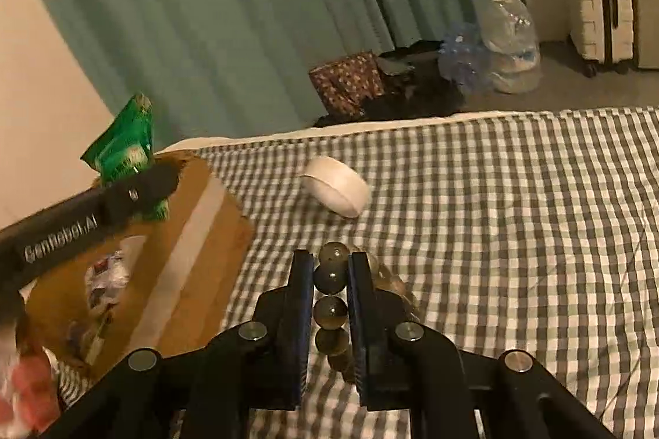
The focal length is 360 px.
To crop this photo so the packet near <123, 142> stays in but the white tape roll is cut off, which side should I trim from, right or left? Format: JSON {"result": "right"}
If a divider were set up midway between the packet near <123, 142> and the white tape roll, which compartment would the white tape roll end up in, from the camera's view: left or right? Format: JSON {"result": "right"}
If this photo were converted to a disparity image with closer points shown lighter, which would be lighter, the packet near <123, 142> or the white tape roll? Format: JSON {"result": "the packet"}
